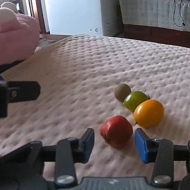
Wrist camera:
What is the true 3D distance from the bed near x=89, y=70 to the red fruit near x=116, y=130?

18.1 centimetres

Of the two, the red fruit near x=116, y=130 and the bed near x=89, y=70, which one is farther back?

The bed

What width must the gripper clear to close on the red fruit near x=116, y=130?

3.4 centimetres

